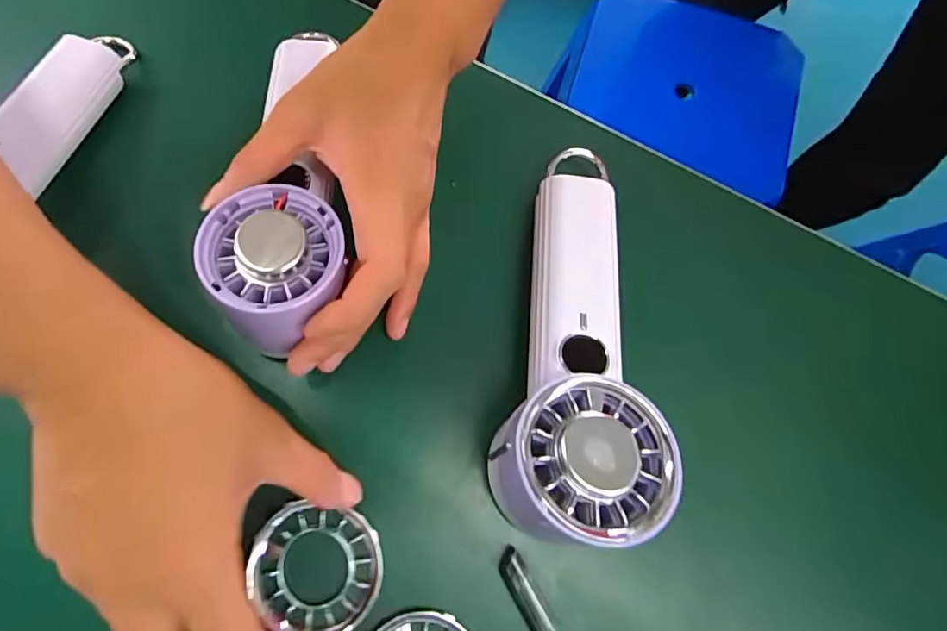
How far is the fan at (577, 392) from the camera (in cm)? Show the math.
Edge pixels: (597, 156), (527, 533)
Real size ≈ 18.9 cm
Apparent size = √((597 - 527)² + (533 - 156)²) = 383 px
Focal length ≈ 530 px
Distance = focal length × real size / apparent size = 530 × 18.9 / 383 = 26.2 cm
